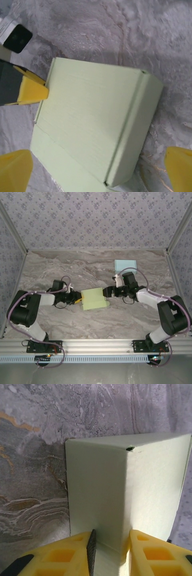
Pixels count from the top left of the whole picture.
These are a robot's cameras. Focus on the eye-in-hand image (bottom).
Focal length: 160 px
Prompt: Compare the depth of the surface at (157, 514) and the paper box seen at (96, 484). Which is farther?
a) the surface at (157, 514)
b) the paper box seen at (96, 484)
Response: a)

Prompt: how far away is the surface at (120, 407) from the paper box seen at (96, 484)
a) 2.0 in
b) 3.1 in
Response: b)

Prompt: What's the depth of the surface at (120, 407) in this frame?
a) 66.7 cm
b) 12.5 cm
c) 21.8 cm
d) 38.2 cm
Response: b)

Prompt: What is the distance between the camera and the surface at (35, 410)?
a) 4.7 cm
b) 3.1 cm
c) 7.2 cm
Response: c)

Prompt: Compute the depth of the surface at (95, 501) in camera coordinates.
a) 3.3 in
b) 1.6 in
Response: a)

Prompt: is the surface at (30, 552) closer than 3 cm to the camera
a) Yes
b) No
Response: b)

